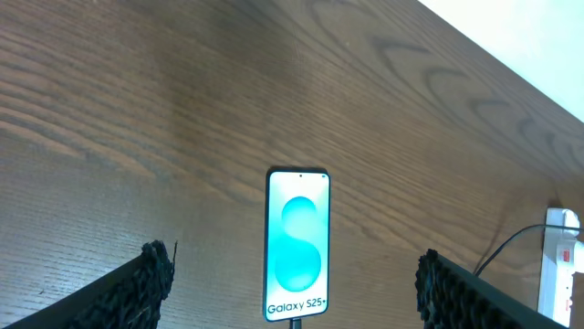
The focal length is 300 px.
**distance from fingertips to the phone?
a) 13.4 cm
b) 7.9 cm
c) 23.0 cm
d) 39.2 cm**
c) 23.0 cm

